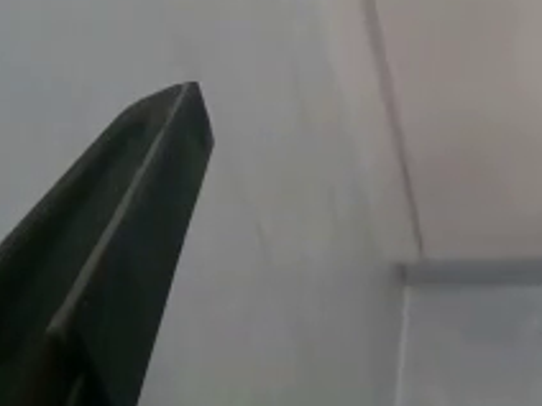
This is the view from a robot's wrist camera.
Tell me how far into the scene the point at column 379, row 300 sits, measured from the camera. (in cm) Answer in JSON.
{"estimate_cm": 76.7}

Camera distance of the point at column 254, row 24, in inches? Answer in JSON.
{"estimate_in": 17.1}

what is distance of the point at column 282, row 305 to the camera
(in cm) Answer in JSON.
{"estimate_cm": 49.9}

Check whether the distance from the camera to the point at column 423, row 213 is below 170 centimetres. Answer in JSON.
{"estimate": true}

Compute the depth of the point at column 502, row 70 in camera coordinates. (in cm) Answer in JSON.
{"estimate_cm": 60.4}

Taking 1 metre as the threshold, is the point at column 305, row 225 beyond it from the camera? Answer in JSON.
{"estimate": false}

